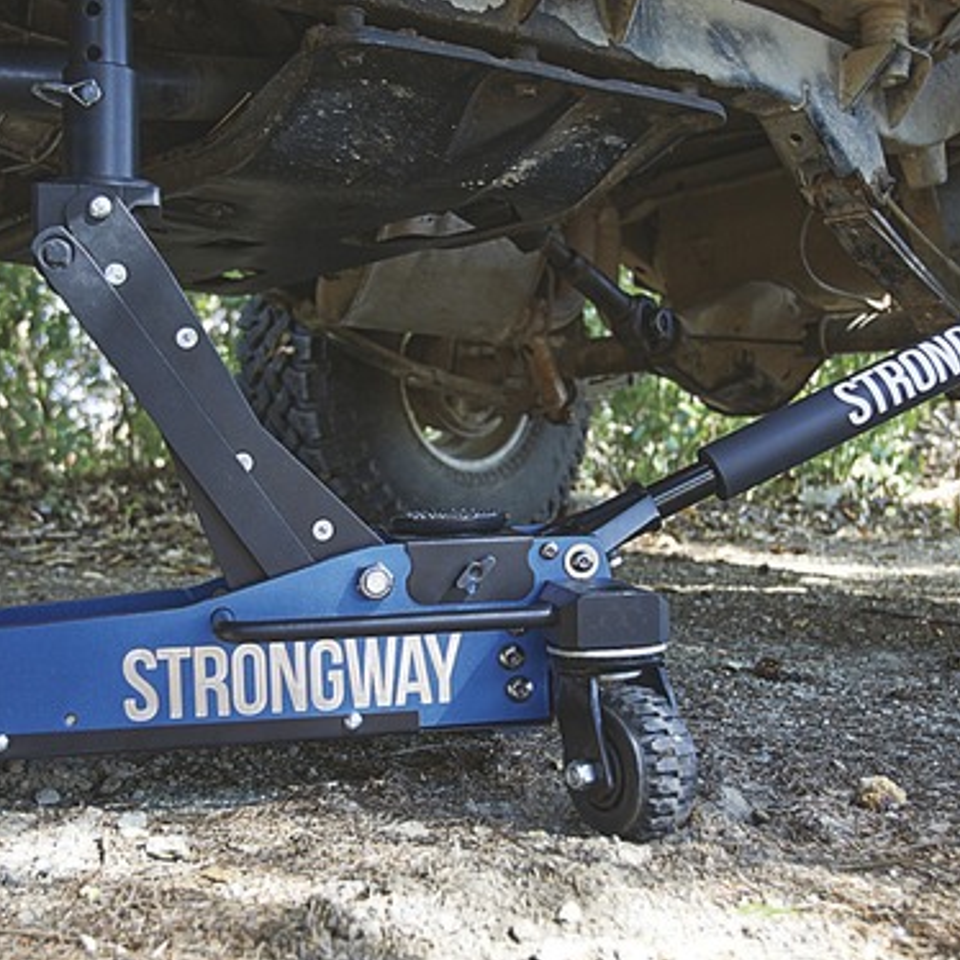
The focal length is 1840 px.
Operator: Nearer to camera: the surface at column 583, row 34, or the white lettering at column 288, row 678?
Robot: the white lettering at column 288, row 678
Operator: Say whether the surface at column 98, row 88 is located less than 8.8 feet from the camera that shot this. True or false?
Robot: true
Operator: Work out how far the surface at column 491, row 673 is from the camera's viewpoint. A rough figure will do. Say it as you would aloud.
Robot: five feet
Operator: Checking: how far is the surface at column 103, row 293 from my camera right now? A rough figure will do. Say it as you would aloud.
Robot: five feet
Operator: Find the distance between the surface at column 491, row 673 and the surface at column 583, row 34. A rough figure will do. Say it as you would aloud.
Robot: two feet
